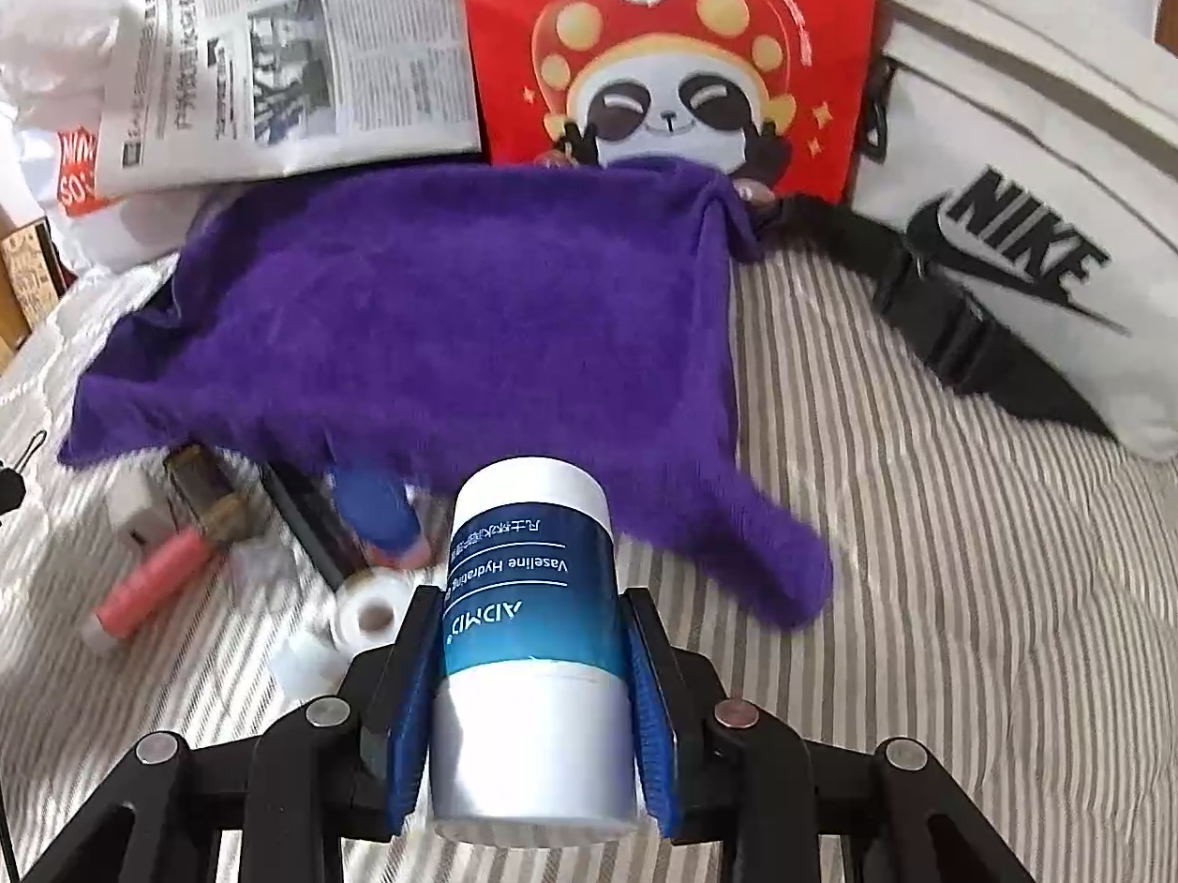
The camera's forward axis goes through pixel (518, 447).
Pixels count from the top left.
Estimate where the blue label is relative to the camera in 3D, returning x, y, z in metres with axes x right, y down, z forward. (0.000, 0.023, 0.096)
